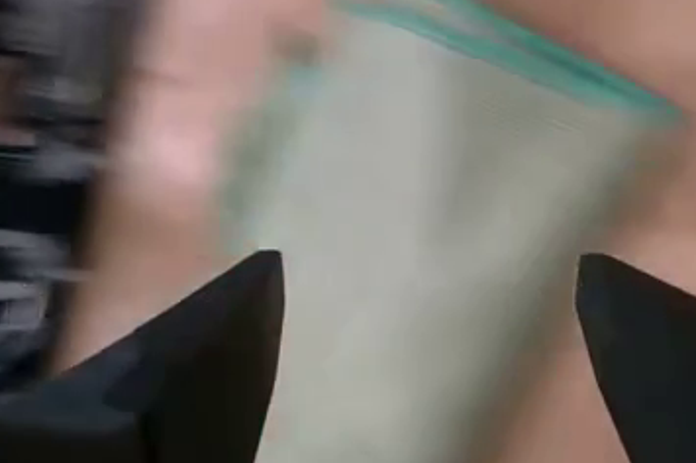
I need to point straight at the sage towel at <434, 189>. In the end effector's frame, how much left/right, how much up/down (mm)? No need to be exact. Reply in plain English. Shift 7 millimeters right and 34 millimeters down.
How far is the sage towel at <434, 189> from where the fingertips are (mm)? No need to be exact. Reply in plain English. I estimate 123 millimeters.
